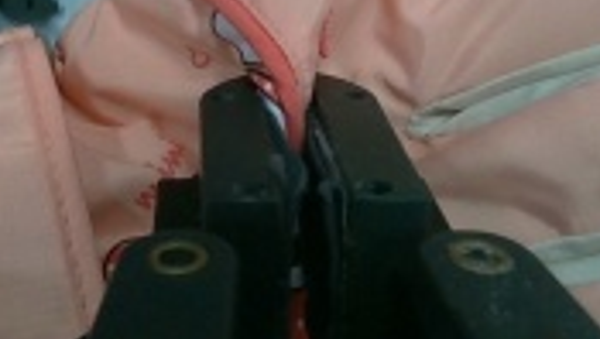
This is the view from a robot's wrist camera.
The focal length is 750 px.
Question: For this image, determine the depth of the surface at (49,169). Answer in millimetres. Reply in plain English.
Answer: The camera is separated from the surface at (49,169) by 112 millimetres.

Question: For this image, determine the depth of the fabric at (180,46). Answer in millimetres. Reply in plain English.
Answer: The camera is separated from the fabric at (180,46) by 127 millimetres.

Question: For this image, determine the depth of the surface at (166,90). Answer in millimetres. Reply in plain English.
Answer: The camera is separated from the surface at (166,90) by 126 millimetres.

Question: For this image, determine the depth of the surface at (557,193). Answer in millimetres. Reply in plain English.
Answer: The camera is separated from the surface at (557,193) by 140 millimetres.

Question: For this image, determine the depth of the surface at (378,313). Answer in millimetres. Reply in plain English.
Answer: The camera is separated from the surface at (378,313) by 83 millimetres.

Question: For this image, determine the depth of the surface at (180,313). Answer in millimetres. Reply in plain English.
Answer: The camera is separated from the surface at (180,313) by 65 millimetres.

